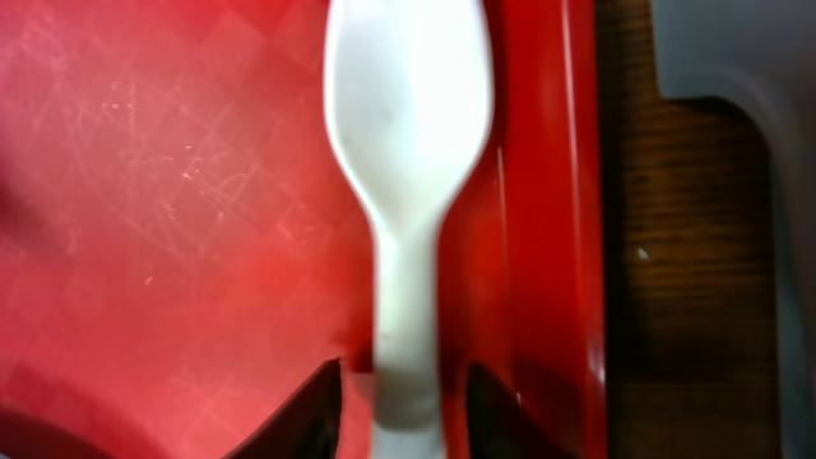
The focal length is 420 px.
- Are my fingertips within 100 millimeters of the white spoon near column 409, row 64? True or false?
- True.
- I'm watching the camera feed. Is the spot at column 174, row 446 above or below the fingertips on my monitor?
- The spot at column 174, row 446 appears below the fingertips in the image.
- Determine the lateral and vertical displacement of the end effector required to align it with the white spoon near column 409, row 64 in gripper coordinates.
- Right 1 millimeter, up 67 millimeters.
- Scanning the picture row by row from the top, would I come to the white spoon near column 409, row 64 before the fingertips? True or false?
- True.
